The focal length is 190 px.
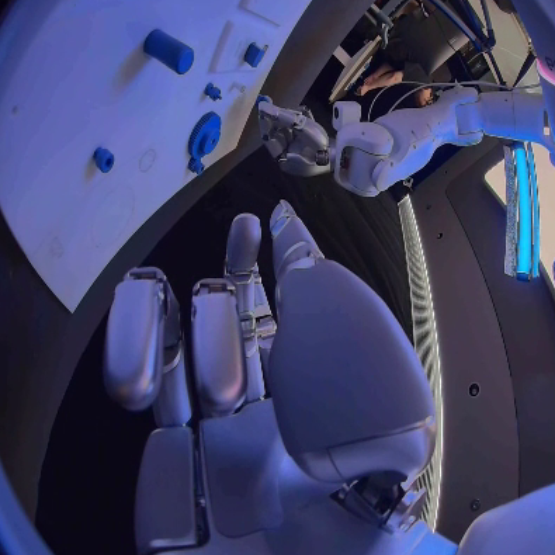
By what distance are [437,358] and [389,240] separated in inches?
41.79

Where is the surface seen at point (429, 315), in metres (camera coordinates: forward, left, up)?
(1.396, -1.409, -0.276)

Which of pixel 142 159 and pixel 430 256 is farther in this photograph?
pixel 430 256

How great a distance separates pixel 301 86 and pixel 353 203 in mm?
1172

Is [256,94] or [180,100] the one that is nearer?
[180,100]

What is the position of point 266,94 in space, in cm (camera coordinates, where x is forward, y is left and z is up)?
(34.1, 3.1, 31.6)

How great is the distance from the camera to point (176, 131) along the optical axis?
0.601 feet

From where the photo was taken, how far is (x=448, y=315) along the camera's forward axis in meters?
1.203

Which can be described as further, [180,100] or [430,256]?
[430,256]

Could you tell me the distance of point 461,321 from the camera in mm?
1071

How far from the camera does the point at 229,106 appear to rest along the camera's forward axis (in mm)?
249

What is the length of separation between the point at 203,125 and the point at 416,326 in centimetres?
195.9

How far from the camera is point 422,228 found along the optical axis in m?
2.010

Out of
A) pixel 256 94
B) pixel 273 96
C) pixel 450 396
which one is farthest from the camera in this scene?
pixel 450 396

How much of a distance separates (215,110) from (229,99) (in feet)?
0.096

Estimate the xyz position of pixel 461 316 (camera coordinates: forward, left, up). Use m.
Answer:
(1.083, -1.510, -0.249)

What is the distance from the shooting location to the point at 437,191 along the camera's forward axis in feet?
6.520

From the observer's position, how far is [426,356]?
48.30 inches

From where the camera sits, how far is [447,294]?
1.301 meters

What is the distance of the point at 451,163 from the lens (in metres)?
1.877

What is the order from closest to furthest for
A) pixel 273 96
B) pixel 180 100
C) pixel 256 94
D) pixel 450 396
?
pixel 180 100 < pixel 256 94 < pixel 273 96 < pixel 450 396

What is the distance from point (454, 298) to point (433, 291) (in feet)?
0.839

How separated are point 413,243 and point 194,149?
2.610m
